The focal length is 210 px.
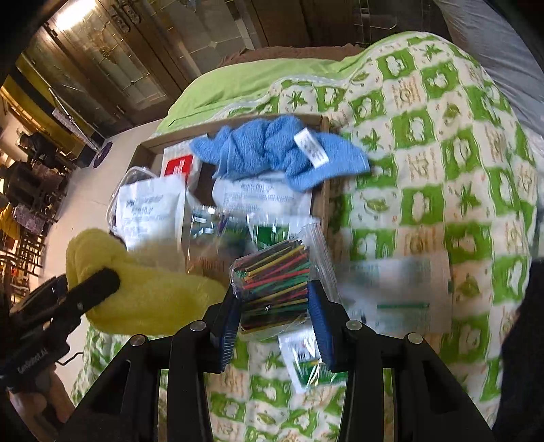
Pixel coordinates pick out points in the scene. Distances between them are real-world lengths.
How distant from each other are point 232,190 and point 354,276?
14.9 centimetres

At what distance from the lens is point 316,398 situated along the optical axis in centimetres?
15.6

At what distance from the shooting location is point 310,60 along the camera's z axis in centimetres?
26.2

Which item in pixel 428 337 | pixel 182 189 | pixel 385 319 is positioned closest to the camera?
pixel 428 337

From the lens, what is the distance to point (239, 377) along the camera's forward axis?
181 mm

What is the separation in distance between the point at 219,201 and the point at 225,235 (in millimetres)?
45

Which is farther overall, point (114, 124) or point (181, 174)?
point (114, 124)

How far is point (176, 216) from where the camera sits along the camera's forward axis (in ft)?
0.690

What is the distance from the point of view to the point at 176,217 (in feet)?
0.689

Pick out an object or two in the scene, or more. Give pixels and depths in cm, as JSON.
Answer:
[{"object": "green-and-white patterned quilt", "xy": [442, 170], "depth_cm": 13.7}]

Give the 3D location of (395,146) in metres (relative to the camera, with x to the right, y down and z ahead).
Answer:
(0.116, -0.084, 0.168)

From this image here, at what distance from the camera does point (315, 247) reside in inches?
4.94

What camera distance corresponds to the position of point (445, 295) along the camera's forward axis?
0.386 feet

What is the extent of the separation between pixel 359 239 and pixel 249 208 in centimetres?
11.2

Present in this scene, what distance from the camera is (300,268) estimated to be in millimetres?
116

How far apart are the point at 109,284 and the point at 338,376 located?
19.8cm

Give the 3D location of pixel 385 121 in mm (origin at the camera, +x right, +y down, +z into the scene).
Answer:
(111, -113, 171)

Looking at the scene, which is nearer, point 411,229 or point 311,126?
point 411,229
